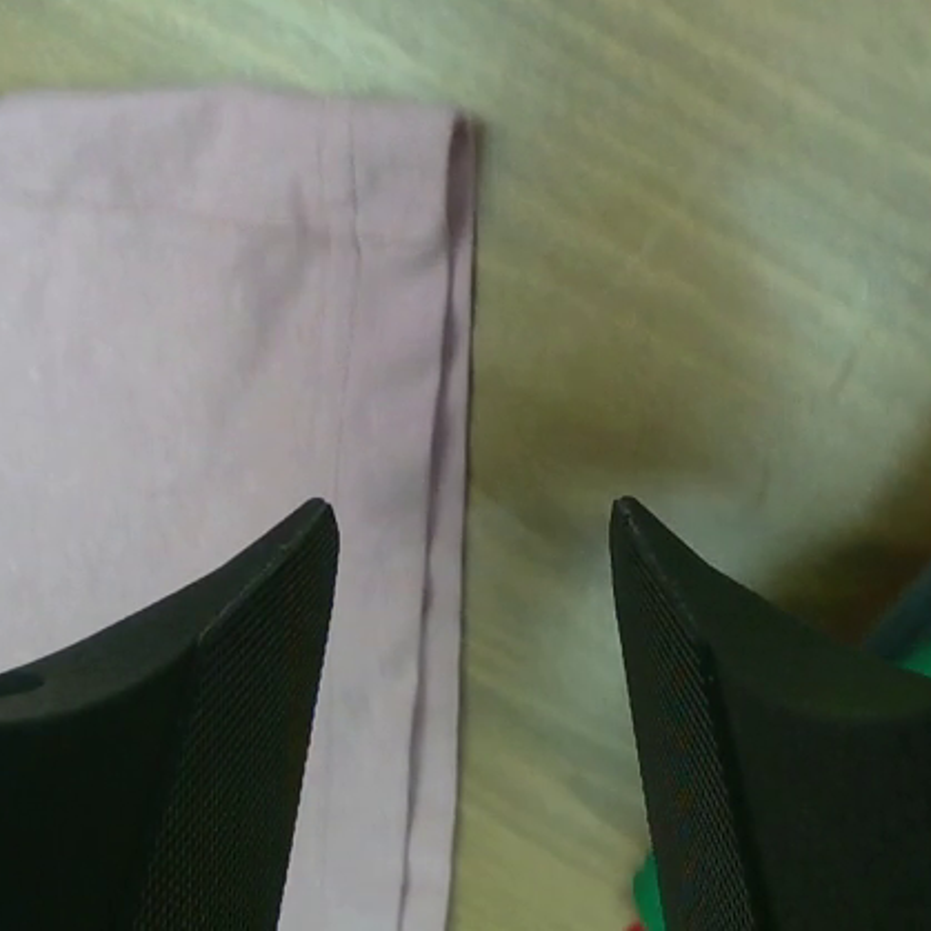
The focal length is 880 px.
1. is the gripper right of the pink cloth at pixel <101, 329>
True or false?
true
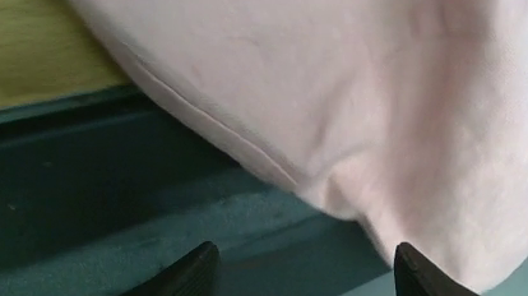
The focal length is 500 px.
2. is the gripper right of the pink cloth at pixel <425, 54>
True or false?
false
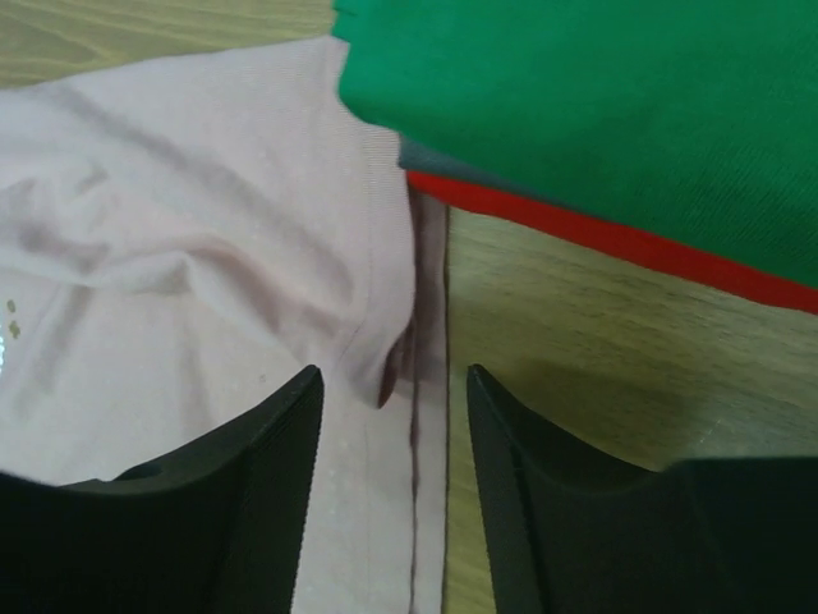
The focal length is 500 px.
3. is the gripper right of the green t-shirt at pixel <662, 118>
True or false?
false
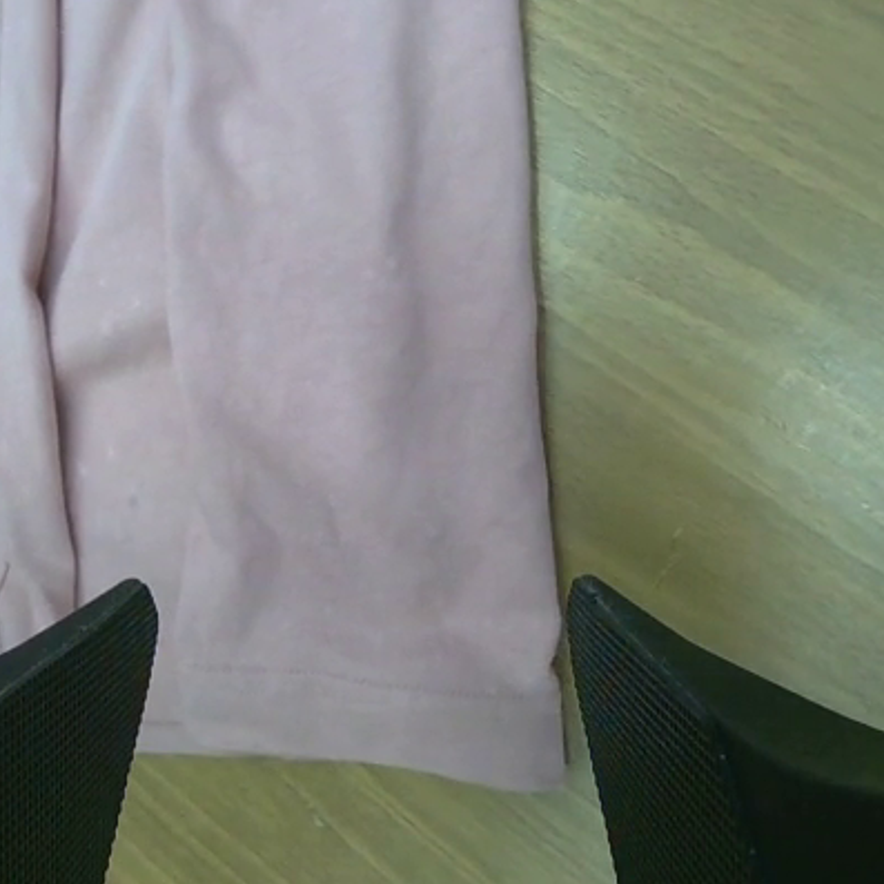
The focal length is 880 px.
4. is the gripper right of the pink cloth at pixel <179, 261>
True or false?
true
